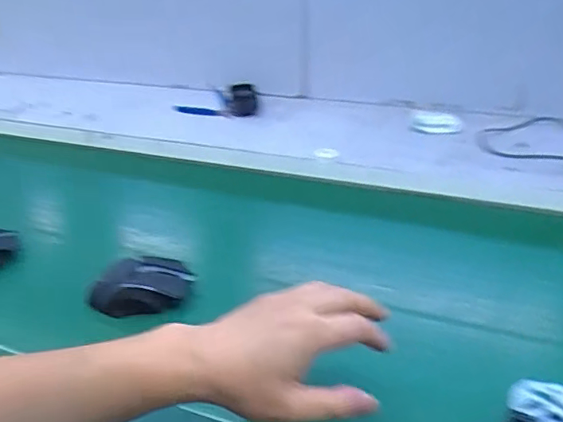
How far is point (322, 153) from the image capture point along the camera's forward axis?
77.6cm

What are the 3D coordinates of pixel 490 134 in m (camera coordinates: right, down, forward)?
(0.336, -0.123, 0.832)

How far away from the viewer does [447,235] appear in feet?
2.30

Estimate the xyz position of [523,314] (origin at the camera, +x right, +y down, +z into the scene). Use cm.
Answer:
(34.1, 14.6, 73.2)

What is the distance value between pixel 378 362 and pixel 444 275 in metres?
0.17

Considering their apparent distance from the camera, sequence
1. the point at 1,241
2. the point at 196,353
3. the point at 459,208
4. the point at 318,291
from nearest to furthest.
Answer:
the point at 196,353, the point at 318,291, the point at 1,241, the point at 459,208

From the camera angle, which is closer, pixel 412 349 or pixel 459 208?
pixel 459 208

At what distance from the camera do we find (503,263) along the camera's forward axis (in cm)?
71.4

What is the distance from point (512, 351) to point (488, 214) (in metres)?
0.21

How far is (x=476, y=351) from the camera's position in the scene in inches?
29.71

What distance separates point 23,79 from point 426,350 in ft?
3.78

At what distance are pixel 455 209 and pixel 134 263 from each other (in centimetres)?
42.6

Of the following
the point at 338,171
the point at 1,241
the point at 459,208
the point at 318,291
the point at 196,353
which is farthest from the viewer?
the point at 338,171

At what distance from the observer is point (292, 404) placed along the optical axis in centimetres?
35.1

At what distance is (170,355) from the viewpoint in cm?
34.3

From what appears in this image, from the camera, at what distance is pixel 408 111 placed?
2.956ft

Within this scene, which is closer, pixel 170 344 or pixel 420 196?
pixel 170 344

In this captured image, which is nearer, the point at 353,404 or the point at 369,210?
the point at 353,404

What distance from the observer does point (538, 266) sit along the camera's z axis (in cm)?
71.0

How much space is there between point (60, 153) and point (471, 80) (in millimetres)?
1027

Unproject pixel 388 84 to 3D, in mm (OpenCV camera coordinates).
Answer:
(285, -339, 1367)

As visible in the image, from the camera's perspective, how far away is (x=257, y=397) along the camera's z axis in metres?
0.35

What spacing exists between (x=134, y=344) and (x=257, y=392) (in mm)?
92
